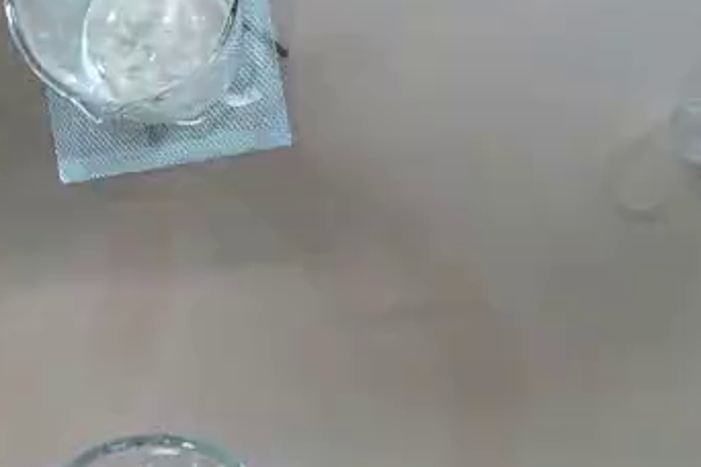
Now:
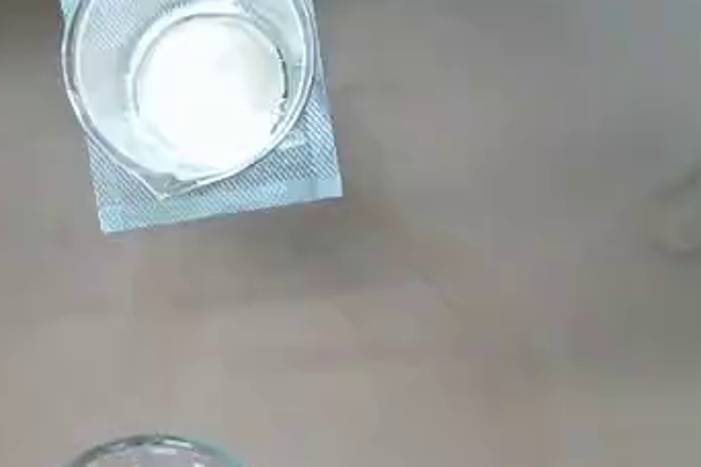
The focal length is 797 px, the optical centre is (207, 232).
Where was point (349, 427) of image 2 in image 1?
[314, 389]
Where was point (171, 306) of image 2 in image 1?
[139, 271]
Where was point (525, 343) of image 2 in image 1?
[486, 304]
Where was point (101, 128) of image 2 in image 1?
[37, 59]
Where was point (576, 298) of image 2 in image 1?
[535, 258]
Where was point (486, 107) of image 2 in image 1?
[443, 72]
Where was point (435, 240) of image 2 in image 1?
[396, 203]
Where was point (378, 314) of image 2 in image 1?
[341, 277]
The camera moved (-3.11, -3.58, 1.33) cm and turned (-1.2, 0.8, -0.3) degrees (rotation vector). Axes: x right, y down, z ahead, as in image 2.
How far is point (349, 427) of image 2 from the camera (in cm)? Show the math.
Match in image 1: (314, 389)
Lens distortion: small
With the camera's turn undone = (314, 389) rotated by (1.2, -0.8, 0.3) degrees = (302, 372)
Disparity in y = 372 − 427 = -55 px
Pixels from centre = 372 − 232 = 140 px
Depth = (focal length × move down − pixels from centre × move ahead) / disparity = (797 × (-3.58) − 140 × 1.33) / (-55) = (-2853.26 − 186.2) / (-55) = -3039.46 / (-55) = 55.3 cm
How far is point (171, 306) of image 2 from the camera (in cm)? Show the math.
Match in image 1: (139, 271)
Lens distortion: small
With the camera's turn undone = (139, 271) rotated by (1.2, -0.8, 0.3) degrees = (128, 254)
Disparity in y = 254 − 306 = -52 px
Pixels from centre = 254 − 232 = 22 px
Depth = (focal length × move down − pixels from centre × move ahead) / disparity = (797 × (-3.58) − 22 × 1.33) / (-52) = (-2853.26 − 29.26) / (-52) = -2882.52 / (-52) = 55.4 cm
